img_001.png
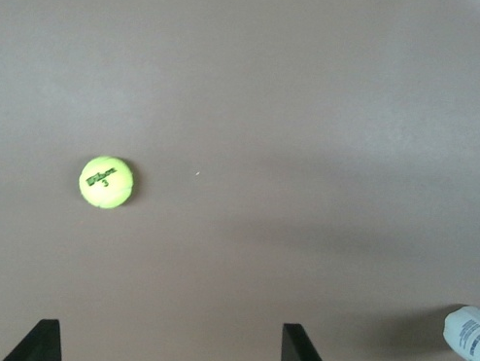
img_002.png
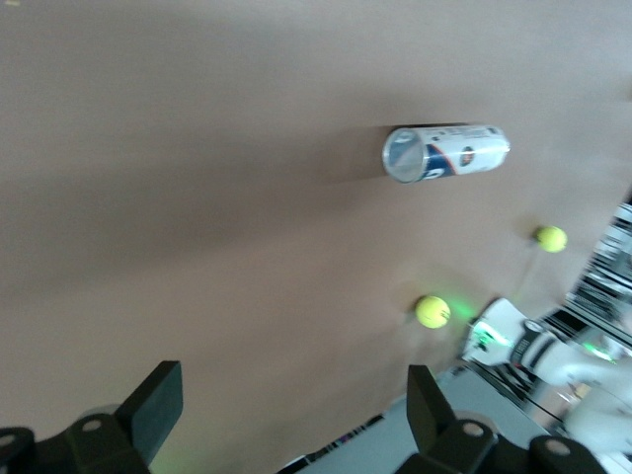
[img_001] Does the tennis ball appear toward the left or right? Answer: left
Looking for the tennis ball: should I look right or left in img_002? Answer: right
